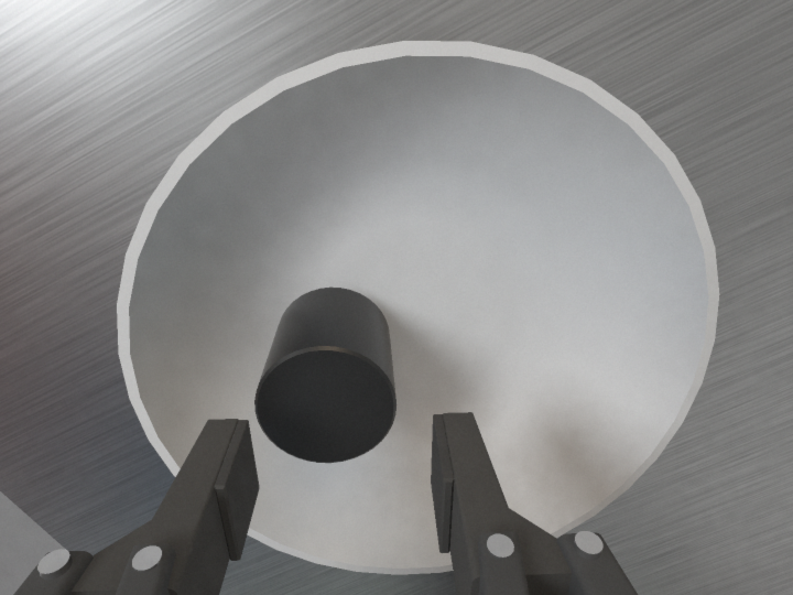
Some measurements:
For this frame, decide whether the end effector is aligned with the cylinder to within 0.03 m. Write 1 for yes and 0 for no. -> 1
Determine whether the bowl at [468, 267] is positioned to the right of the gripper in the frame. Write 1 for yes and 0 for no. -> 1
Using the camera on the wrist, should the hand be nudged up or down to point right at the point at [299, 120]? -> Up
